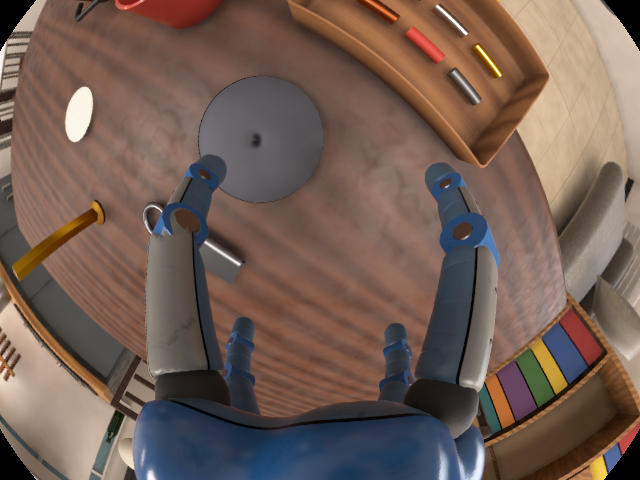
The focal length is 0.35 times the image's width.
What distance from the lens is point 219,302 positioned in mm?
303

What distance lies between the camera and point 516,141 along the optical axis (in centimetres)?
17.5

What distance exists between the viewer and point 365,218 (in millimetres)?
233

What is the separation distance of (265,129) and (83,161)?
1.047 feet

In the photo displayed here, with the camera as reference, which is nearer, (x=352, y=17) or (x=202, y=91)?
(x=352, y=17)

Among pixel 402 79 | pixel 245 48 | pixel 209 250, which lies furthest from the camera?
pixel 209 250

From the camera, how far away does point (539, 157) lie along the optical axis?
2.677 ft

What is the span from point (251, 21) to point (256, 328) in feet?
1.316

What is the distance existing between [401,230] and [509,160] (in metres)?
0.167

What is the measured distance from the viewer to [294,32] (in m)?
0.143

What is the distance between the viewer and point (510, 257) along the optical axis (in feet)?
0.827

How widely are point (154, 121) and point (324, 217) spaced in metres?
0.228

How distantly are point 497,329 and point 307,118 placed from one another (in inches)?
19.92

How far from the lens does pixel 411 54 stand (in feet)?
0.479

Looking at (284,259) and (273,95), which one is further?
(284,259)

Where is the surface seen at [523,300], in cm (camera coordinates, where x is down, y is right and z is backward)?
(11.8, 39.8, -29.9)

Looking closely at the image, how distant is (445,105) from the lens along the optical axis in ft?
0.550

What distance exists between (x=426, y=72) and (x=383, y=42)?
49 millimetres

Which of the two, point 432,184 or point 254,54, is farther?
point 254,54

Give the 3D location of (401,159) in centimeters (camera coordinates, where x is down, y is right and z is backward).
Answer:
(-7.9, 8.0, -20.1)

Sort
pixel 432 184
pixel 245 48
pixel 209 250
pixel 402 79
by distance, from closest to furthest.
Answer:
pixel 432 184, pixel 402 79, pixel 245 48, pixel 209 250

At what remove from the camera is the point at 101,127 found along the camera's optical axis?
0.173 m

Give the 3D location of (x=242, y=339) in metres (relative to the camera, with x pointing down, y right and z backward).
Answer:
(0.071, -0.055, -0.143)
